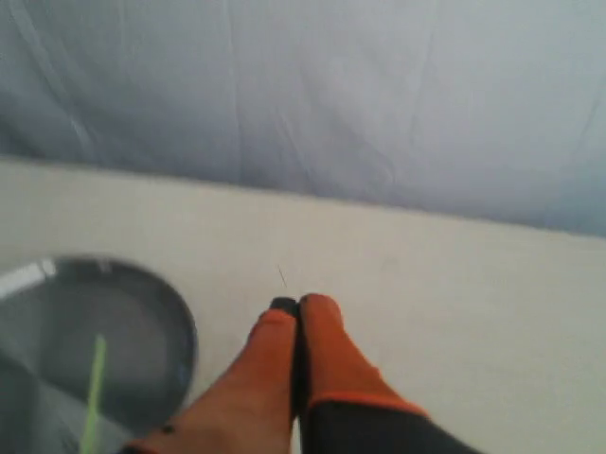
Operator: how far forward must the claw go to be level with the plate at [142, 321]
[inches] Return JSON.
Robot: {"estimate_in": 11.0}
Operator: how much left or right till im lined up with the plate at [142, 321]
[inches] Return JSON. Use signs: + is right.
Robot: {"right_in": -5.8}
